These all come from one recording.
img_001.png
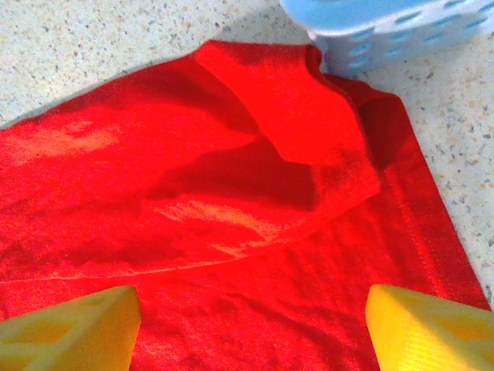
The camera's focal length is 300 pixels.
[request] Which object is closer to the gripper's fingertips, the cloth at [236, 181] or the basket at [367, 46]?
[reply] The cloth.
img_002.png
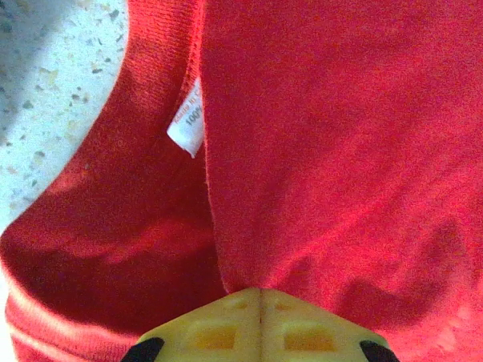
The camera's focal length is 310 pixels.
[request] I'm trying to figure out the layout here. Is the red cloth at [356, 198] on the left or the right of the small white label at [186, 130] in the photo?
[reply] Right.
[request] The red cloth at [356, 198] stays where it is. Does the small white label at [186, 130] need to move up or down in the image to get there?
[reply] Down.
